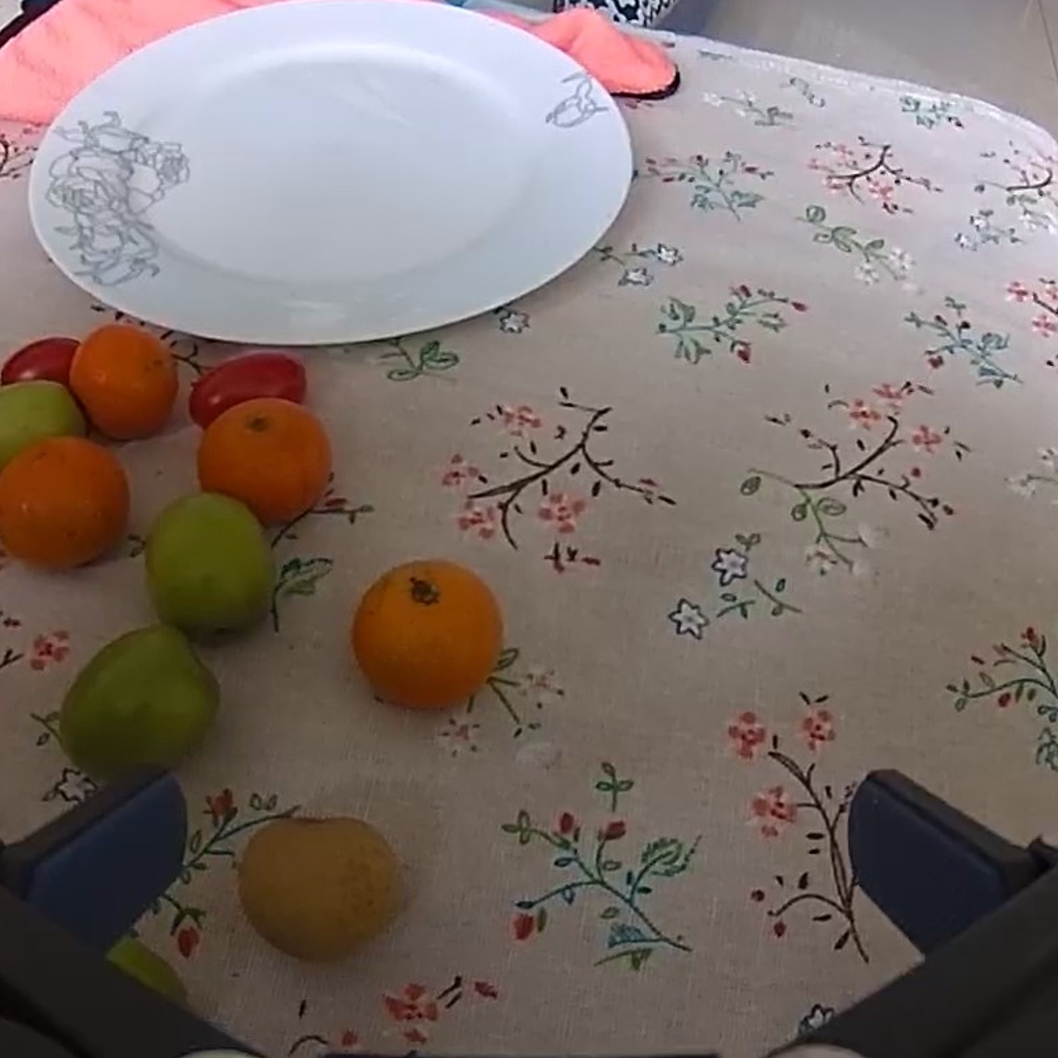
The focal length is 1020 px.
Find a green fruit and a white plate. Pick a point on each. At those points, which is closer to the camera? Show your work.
Green fruit: at (206, 559), depth ≈ 20.8 cm
White plate: at (298, 169), depth ≈ 32.7 cm
Compare the depths: 20.8 < 32.7
Closer: green fruit
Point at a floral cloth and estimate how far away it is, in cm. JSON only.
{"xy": [792, 485], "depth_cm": 26.5}
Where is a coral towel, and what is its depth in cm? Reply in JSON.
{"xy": [115, 8], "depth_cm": 36.4}
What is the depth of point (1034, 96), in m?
1.203
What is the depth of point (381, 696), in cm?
21.2
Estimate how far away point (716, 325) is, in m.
0.305
